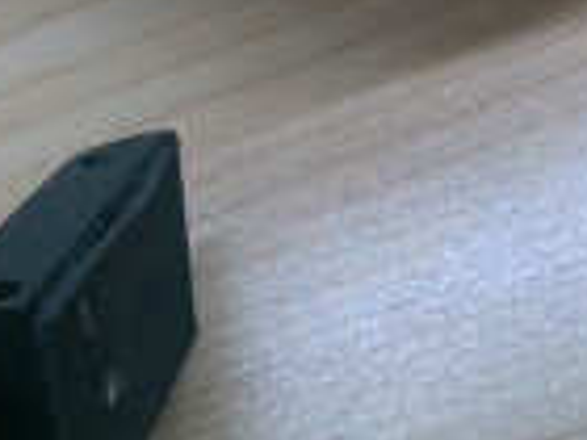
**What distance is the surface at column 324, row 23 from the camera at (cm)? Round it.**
Around 12 cm.

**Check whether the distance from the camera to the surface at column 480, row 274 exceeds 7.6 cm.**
Yes.

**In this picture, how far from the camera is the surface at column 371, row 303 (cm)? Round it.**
Around 11 cm.

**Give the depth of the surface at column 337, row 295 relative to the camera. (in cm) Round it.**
Around 11 cm.

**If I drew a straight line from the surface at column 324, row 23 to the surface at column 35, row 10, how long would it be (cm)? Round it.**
Around 4 cm.

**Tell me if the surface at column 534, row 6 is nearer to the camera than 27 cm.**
Yes.

